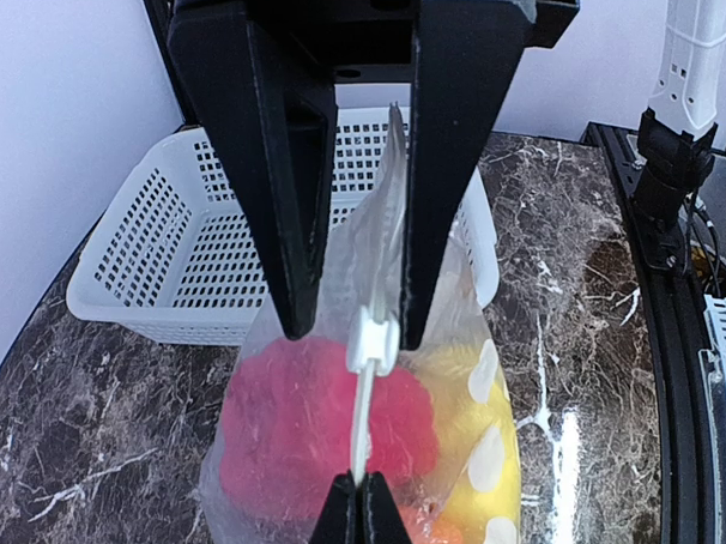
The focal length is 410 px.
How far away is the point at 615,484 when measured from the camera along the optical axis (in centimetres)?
25.0

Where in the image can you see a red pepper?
(290,427)

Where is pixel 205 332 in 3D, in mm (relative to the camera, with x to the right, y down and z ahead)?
(-127, 49, 314)

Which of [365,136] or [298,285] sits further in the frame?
[365,136]

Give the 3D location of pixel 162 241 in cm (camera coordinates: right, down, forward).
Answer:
(-22.2, -3.4, 41.7)

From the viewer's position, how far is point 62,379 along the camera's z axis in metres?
0.350

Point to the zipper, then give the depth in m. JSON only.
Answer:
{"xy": [363, 431], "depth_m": 0.089}

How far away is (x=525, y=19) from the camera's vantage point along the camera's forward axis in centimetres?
5.5

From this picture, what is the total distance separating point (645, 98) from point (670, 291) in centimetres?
36.9

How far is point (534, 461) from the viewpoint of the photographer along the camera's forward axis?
27.5 cm

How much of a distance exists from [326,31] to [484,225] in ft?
0.738

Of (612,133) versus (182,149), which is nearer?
(182,149)

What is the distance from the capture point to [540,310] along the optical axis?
1.188 ft

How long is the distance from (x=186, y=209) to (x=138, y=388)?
8.78 inches

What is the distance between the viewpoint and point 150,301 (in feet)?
1.255

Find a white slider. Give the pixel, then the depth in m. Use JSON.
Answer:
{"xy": [373, 337], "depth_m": 0.089}

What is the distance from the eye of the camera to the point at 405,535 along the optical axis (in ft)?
0.212

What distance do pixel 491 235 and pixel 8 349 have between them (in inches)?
23.17

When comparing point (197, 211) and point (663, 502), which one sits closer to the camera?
point (663, 502)

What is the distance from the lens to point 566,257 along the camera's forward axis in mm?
401
